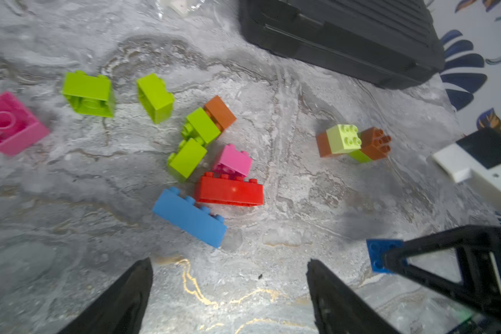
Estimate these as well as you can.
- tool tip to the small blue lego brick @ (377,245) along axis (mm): 92
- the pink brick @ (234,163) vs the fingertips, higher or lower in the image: higher
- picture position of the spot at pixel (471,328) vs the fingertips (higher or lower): lower
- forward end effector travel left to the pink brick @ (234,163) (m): 0.106
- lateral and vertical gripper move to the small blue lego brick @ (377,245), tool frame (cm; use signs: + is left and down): -16.8, 8.9
